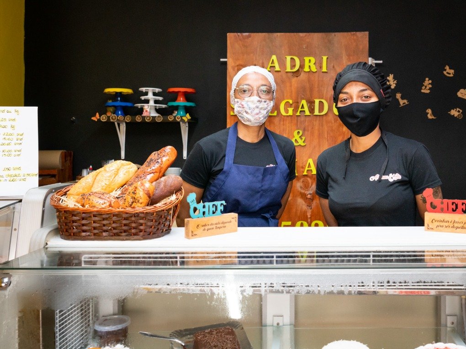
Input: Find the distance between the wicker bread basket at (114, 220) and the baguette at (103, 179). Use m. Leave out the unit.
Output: 0.18
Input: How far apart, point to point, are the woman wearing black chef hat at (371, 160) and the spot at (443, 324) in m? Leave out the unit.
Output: 0.88
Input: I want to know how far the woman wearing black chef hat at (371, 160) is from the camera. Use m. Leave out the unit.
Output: 2.66
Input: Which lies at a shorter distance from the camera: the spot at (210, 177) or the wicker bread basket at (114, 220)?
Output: wicker bread basket at (114, 220)
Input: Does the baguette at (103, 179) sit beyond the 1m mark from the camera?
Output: Yes.
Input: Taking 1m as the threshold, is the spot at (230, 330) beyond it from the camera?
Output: Yes.
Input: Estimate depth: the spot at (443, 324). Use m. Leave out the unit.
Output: 1.96
